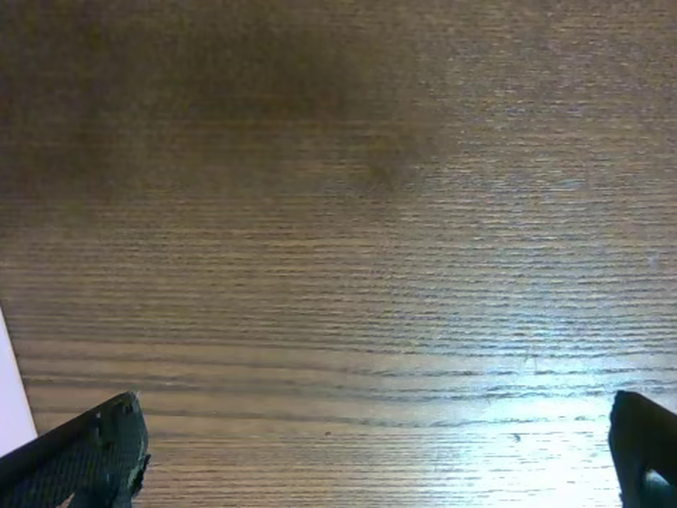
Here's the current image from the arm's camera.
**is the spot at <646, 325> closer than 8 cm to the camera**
No

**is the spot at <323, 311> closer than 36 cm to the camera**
Yes

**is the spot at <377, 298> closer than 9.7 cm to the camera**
No

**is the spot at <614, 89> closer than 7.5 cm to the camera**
No

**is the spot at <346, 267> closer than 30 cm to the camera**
Yes

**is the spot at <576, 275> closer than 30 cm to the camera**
Yes

